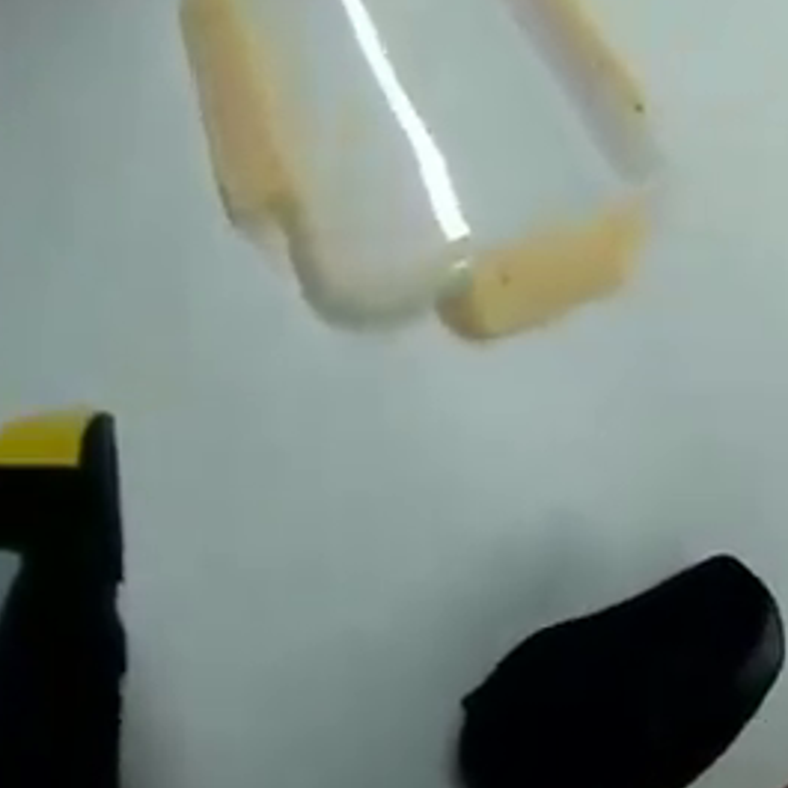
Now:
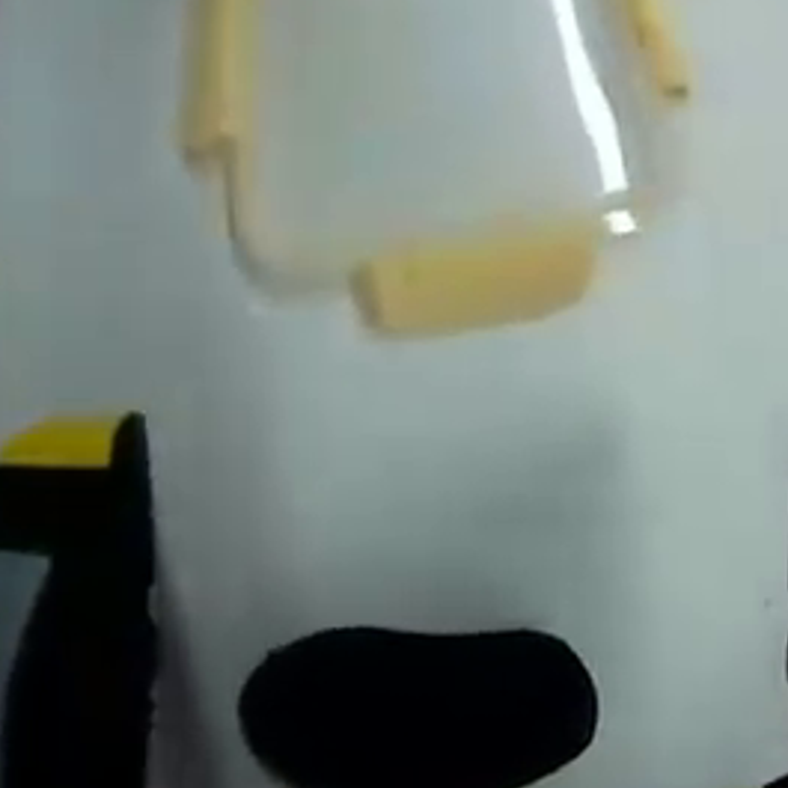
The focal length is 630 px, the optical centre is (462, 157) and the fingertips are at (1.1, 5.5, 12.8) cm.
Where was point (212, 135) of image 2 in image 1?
[265, 192]
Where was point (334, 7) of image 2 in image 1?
[342, 70]
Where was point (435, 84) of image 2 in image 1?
[454, 125]
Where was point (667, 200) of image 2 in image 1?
[662, 195]
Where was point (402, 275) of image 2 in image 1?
[498, 278]
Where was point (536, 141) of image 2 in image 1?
[550, 161]
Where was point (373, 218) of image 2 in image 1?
[440, 244]
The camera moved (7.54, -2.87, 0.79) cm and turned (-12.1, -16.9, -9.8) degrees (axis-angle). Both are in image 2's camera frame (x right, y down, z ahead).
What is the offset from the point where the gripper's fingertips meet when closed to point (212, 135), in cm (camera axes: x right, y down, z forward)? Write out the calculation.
In image 1: (265, 192)
Lens distortion: small
With the camera's turn undone = (265, 192) rotated by (12.1, 16.9, 9.8) degrees = (464, 42)
Shift in x = 464 - 212 = 252 px
Pixels from centre = 464 - 462 = 2 px
Depth = (focal length * move right - pixels from centre * move ahead) / shift = (630 * 7.54 - 2 * 0.79) / 252 = (4750.2 - 1.58) / 252 = 4748.62 / 252 = 18.8 cm
Right of the camera ≈ -7.9 cm
Down from the camera ≈ -0.7 cm
Offset = (right, down, depth) - fingertips = (-7.9, -0.7, 18.8) - (1.1, 5.5, 12.8) = (-9.0, -6.2, 6.0) cm
Between the fingers? no
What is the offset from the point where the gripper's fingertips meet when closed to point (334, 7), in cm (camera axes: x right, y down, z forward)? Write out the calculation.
In image 1: (342, 70)
Lens distortion: small
With the camera's turn undone = (342, 70) rotated by (12.1, 16.9, 9.8) degrees = (557, -75)
Shift in x = 557 - 334 = 223 px
Pixels from centre = 557 - 462 = 95 px
Depth = (focal length * move right - pixels from centre * move ahead) / shift = (630 * 7.54 - 95 * 0.79) / 223 = (4750.2 - 75.05) / 223 = 4675.15 / 223 = 21.0 cm
Right of the camera ≈ -4.4 cm
Down from the camera ≈ -5.2 cm
Offset = (right, down, depth) - fingertips = (-4.4, -5.2, 21.0) - (1.1, 5.5, 12.8) = (-5.5, -10.7, 8.2) cm
Between the fingers? no
